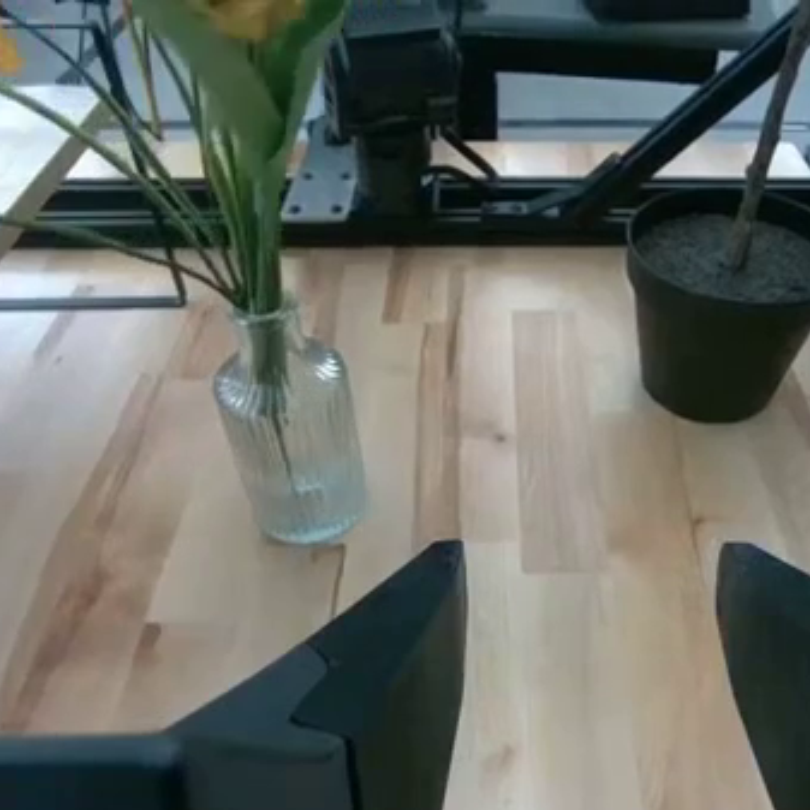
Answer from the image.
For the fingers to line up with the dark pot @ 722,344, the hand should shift 3.7 in to the right.
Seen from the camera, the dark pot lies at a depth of 16.3 in.
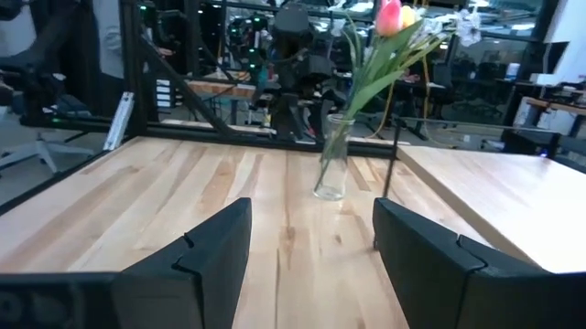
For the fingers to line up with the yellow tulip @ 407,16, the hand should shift 5.4 in to the right.
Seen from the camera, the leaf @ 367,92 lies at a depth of 17.5 in.
